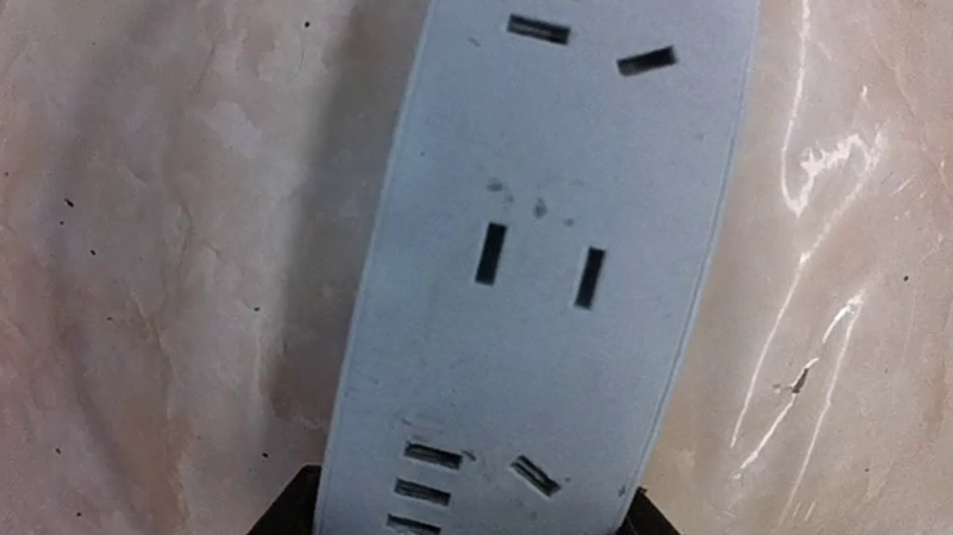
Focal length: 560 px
**What left-right and up-down translation of the end effector aligns it with the light blue power strip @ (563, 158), leaving depth alone? A rough figure will do. Tell me briefly.**
1 centimeter right and 6 centimeters up.

